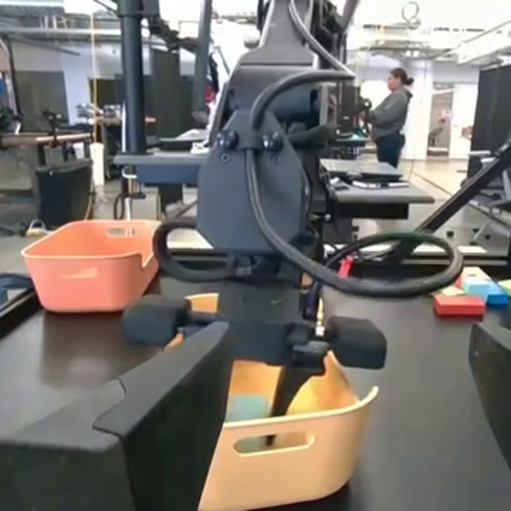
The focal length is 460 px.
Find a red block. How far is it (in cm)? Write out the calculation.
Position in the image: (464, 305)
Endpoints: (435, 306), (484, 306)
Apparent size = 484 − 435 = 49 px
Real size ≈ 7.0 cm
Depth = focal length × real size / apparent size = 460 × 7.0 / 49 = 65.7 cm
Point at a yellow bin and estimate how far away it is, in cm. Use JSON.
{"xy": [290, 473], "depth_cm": 27.9}
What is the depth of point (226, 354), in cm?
10.0
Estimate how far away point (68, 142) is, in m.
4.035
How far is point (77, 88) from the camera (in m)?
4.321
